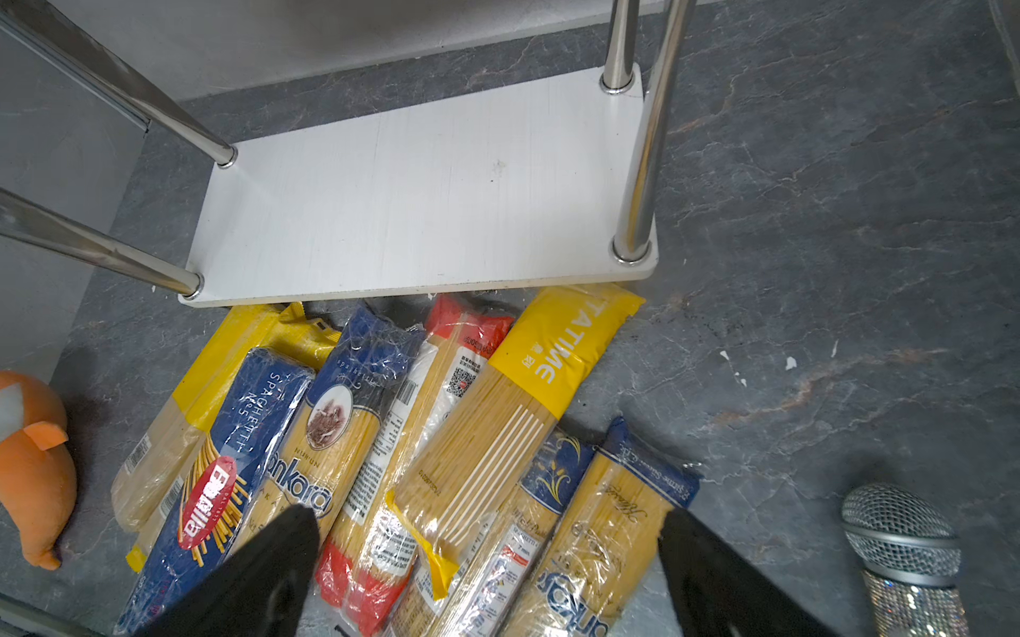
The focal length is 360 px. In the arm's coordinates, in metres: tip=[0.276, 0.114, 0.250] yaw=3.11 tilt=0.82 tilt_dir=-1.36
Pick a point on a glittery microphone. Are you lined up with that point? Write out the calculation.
Glittery microphone: at (899, 535)
Spot straight below the gripper: (550, 470)
Offset right in the picture ~ 0.209 m
Offset up in the picture ~ -0.030 m
Picture right, in the arm's axes = (cos(yaw), sin(yaw)) = (cos(3.11), sin(3.11)) = (-1.000, 0.032)
Picture up, in the arm's axes = (-sin(yaw), cos(yaw)) = (-0.032, -1.000)
Move = offset right * picture right + offset up * picture up = 0.209 * (-1.000, 0.032) + (-0.030) * (-0.032, -1.000) = (-0.208, 0.037) m
Goal = tip + move = (0.276, 0.114) + (-0.208, 0.037) = (0.068, 0.151) m
Length of the move = sqrt((-0.208)**2 + 0.037**2) = 0.211 m
Lined up (within 0.02 m)? 0.211 >= 0.02, so no
